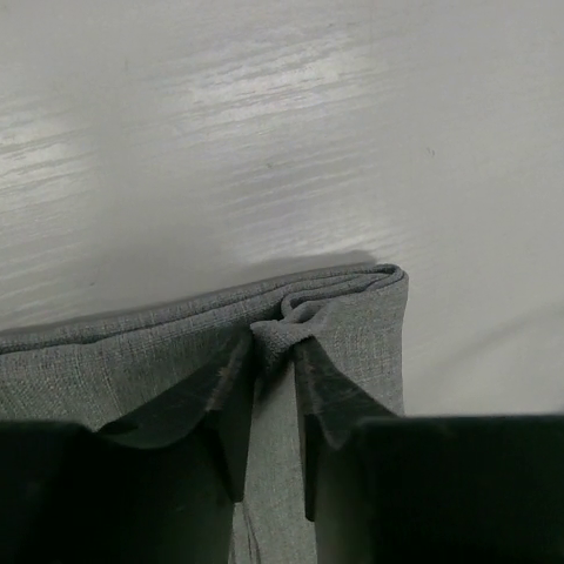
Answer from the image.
I need to move sideways to line up with the cloth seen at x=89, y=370, and the move is 5.9 cm to the left.
